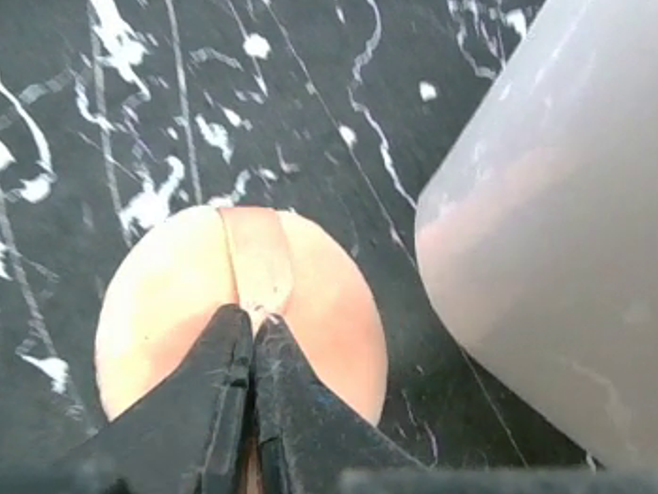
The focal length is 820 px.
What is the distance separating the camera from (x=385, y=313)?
204mm

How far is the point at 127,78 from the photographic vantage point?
8.50 inches

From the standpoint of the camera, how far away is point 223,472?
0.080 metres

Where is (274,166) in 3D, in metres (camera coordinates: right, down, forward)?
(-0.015, -0.021, 0.213)

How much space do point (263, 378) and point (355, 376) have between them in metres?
0.043

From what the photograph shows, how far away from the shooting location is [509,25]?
9.37 inches

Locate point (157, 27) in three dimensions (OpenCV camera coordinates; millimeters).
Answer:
(-48, -61, 223)

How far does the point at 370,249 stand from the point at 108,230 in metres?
0.066

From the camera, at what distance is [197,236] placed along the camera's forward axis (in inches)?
5.95

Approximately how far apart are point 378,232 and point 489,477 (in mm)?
177

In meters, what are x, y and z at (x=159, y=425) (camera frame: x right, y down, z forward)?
(-0.019, 0.020, 0.090)

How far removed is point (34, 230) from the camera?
0.651ft

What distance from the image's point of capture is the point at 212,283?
14.7 cm

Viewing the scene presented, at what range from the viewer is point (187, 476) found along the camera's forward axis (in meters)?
0.075

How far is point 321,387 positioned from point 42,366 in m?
0.107

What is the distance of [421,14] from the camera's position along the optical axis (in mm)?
236
